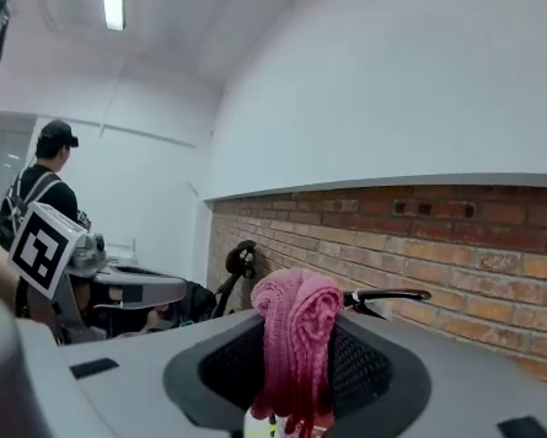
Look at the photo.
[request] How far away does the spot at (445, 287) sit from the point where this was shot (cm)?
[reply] I'd say 34.0 cm.
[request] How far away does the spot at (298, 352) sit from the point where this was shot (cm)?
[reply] I'd say 7.8 cm.
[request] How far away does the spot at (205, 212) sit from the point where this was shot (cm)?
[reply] I'd say 248.2 cm.
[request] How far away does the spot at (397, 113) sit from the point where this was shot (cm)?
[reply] I'd say 36.2 cm.
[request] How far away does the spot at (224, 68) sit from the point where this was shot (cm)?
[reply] I'd say 213.5 cm.
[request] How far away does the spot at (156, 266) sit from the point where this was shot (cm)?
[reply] I'd say 218.9 cm.
